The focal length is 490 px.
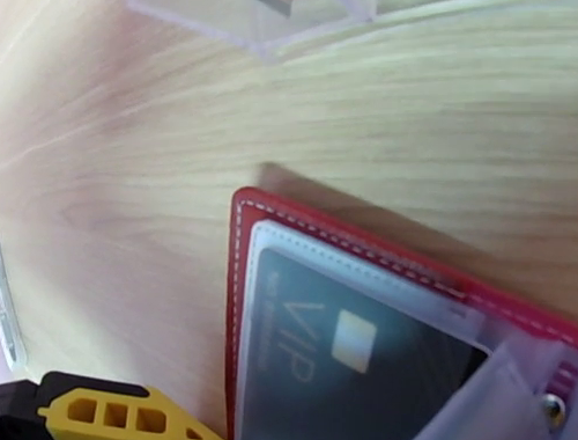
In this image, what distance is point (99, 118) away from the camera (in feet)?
0.600

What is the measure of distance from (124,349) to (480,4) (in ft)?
0.603

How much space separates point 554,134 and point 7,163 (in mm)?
383

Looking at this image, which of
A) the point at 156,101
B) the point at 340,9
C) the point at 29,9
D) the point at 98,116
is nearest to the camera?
the point at 340,9

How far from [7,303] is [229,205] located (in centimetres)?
37.1

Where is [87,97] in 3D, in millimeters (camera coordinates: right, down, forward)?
(-89, -54, 192)

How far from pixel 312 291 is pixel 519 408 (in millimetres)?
45

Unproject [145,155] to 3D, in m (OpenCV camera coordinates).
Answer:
(-0.048, -0.022, 0.156)

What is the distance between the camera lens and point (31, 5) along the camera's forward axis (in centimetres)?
27.1

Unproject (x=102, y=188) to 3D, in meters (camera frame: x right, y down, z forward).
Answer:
(-0.076, -0.014, 0.186)

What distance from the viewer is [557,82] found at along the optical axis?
6.5cm

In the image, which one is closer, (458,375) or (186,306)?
(458,375)

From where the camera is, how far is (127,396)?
0.145m

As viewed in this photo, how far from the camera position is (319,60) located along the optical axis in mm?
99

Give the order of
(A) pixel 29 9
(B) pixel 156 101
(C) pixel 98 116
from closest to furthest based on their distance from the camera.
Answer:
1. (B) pixel 156 101
2. (C) pixel 98 116
3. (A) pixel 29 9

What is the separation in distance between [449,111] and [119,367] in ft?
0.595

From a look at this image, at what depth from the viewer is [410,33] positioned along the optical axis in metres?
0.083

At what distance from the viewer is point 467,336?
7.5 centimetres

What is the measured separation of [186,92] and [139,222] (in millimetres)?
53

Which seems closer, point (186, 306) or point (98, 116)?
point (186, 306)

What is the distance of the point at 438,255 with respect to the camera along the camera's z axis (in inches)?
3.34

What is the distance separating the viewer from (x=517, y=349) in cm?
7.0

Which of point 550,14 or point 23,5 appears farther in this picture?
point 23,5
